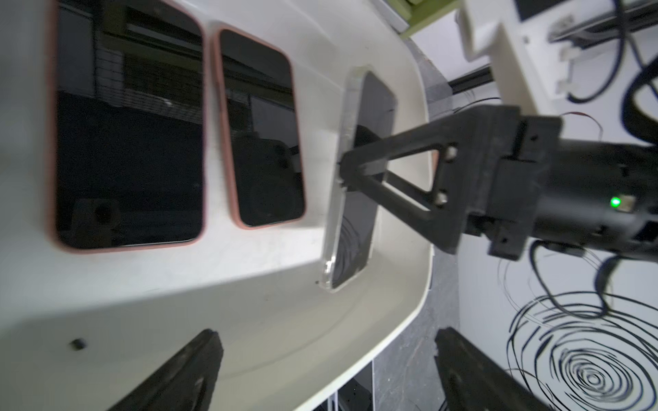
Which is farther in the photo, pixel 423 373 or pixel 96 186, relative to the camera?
pixel 423 373

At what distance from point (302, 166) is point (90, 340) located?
18.4cm

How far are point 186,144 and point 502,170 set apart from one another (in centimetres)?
18.6

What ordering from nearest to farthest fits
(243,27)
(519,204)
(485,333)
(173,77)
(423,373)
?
(519,204) → (173,77) → (243,27) → (423,373) → (485,333)

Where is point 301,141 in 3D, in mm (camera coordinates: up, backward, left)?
(63, -233, 26)

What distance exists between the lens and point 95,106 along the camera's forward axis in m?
0.13

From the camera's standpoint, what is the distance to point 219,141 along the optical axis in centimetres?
17.6

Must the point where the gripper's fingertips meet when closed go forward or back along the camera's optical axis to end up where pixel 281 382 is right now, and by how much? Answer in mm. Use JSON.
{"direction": "forward", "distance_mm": 56}

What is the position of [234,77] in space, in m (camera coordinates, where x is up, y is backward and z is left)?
(0.096, -0.181, 0.073)

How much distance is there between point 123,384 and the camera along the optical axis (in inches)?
5.38

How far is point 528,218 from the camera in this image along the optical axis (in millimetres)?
104

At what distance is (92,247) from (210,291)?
7.2cm

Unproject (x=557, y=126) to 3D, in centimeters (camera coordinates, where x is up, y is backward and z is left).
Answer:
(3.4, -10.1, -10.1)

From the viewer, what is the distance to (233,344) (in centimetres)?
17.6

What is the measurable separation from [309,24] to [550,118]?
0.625 ft

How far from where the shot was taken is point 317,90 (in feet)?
0.82

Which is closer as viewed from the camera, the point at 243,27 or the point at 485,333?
the point at 243,27

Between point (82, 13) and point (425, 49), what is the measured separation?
573mm

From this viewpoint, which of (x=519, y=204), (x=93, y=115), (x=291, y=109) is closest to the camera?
(x=519, y=204)

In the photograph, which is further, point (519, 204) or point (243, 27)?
point (243, 27)

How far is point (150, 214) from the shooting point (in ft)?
0.47

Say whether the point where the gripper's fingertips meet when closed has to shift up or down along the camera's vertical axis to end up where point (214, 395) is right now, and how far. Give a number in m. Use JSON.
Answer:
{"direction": "down", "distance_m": 0.059}

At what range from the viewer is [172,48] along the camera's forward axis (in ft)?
0.50

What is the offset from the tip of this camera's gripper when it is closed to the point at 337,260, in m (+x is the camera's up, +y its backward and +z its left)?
(0.016, -0.067, -0.007)

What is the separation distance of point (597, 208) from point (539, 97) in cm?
5.9

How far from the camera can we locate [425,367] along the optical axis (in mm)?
444

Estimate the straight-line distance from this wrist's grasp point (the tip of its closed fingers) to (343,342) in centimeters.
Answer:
11.4
